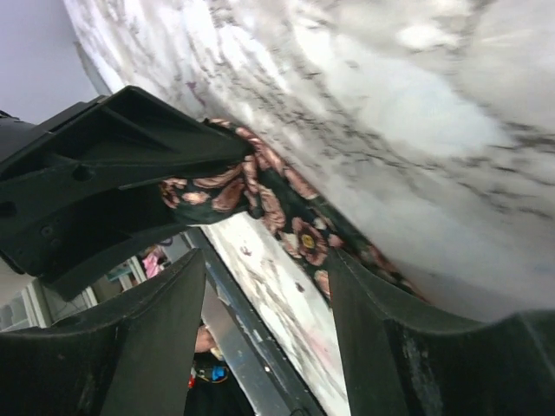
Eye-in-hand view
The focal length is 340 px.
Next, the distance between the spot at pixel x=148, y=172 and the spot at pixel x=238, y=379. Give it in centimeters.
Looks like 76.2 cm.

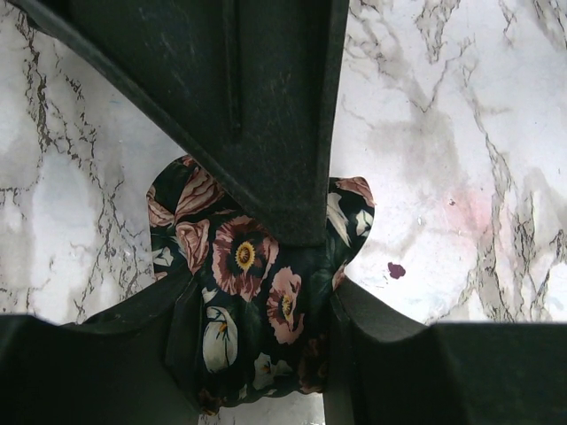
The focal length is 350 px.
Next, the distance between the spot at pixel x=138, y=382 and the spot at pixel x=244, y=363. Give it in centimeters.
Looks like 3.8 cm.

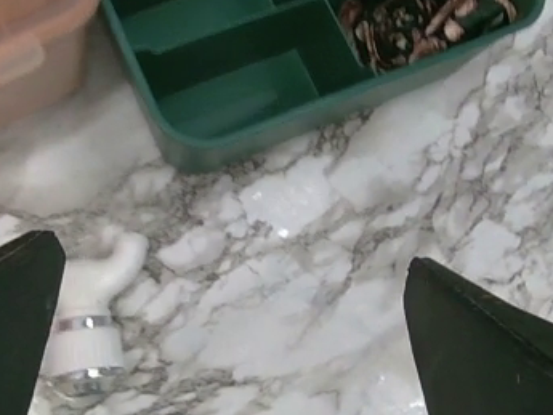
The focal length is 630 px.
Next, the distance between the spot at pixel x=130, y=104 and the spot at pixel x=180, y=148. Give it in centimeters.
Looks like 9.1 cm.

